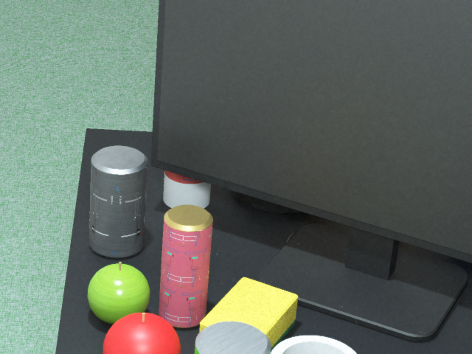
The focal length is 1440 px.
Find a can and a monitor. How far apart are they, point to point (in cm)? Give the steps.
Can: at (117, 201), depth ≈ 167.4 cm
Monitor: at (332, 141), depth ≈ 164.2 cm
Difference in the image plane ≈ 25.7 cm
Depth difference = 167.4 - 164.2 = 3.2 cm
Total distance = √(difference in the image plane² + depth difference²) = √(25.7² + 3.2²) = 25.9 cm
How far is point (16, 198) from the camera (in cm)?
320.1
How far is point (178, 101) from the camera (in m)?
1.713
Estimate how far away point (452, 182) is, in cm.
159.6
